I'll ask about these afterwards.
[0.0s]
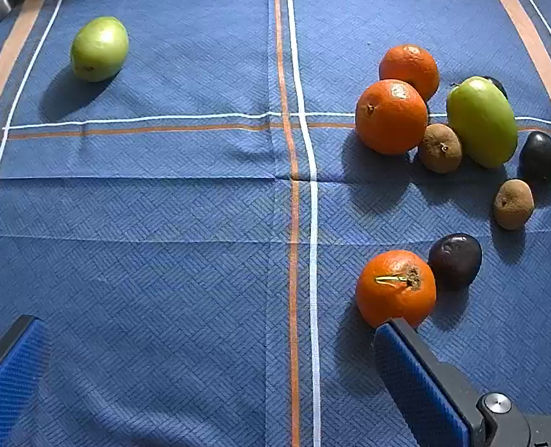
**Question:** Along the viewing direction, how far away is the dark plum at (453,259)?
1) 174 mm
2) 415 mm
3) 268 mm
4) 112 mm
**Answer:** 1

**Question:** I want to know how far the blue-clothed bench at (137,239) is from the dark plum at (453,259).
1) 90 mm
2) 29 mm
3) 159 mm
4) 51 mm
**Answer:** 3

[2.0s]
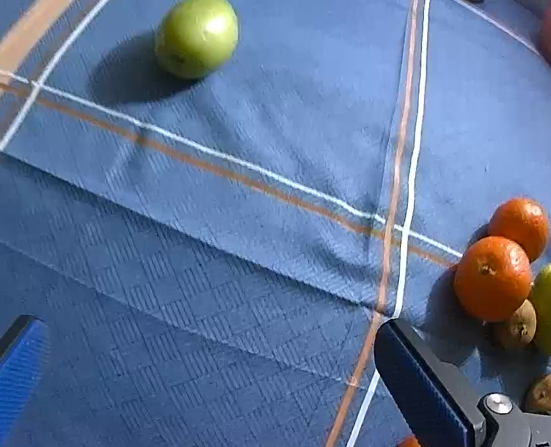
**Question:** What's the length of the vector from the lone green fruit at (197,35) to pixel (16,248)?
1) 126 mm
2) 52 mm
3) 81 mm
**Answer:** 1

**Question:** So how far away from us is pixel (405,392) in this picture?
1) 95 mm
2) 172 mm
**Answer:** 1

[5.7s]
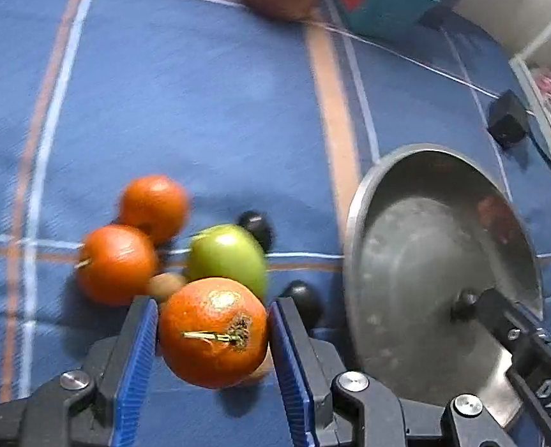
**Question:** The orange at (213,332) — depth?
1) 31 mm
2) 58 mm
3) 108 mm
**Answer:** 3

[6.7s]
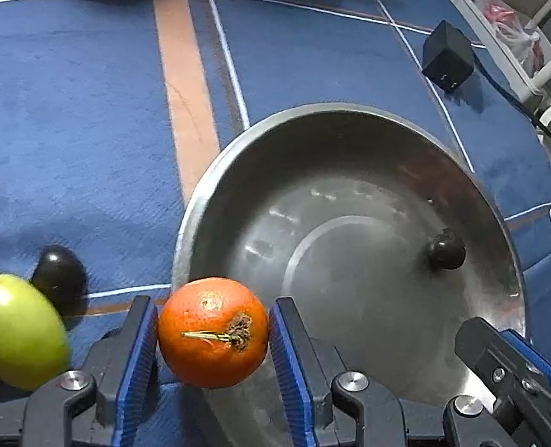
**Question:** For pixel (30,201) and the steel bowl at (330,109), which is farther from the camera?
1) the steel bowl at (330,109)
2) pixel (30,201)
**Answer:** 1

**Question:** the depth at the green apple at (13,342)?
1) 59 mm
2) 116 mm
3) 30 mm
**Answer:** 2

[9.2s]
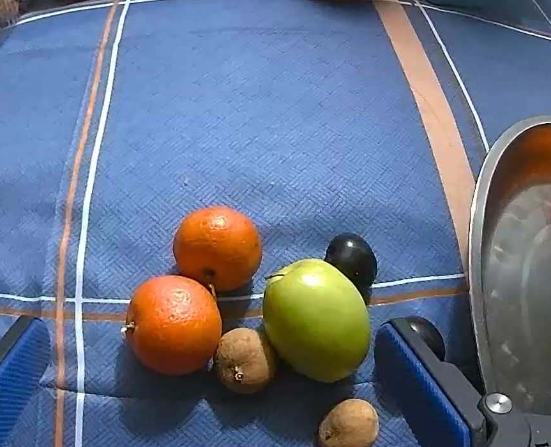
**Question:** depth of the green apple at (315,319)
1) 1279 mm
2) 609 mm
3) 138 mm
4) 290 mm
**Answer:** 3

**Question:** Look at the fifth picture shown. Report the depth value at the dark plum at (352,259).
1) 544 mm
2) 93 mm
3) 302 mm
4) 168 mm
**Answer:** 4

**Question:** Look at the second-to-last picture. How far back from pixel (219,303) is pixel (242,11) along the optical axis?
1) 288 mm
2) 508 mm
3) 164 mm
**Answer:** 3

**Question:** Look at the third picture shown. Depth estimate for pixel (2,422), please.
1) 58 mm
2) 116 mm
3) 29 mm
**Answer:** 1

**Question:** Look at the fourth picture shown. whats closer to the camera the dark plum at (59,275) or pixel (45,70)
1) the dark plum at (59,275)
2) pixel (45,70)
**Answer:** 1

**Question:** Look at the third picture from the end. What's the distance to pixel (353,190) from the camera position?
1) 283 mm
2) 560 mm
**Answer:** 1

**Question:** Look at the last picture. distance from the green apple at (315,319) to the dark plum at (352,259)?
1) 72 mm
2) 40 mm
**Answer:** 2

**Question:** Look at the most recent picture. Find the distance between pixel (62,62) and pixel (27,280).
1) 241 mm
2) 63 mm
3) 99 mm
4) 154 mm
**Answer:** 4

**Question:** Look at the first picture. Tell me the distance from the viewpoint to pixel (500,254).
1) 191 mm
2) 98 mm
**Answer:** 1

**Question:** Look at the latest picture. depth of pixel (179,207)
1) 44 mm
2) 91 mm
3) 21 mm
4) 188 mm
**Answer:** 4

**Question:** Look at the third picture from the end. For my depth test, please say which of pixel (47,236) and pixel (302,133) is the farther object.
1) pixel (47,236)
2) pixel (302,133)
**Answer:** 2

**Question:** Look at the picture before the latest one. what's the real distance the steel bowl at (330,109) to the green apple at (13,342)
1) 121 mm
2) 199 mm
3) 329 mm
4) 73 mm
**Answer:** 2

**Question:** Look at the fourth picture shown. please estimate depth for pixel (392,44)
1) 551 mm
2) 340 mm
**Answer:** 2

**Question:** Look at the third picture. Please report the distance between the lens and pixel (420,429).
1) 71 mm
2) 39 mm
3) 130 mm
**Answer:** 1

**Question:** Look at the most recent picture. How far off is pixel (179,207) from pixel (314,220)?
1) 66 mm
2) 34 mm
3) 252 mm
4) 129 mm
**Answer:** 1

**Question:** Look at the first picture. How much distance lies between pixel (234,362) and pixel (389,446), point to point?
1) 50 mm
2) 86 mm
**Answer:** 2

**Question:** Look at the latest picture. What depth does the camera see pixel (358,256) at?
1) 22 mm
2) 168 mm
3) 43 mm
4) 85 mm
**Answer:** 2

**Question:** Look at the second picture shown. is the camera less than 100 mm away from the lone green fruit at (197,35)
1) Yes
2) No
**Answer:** 2

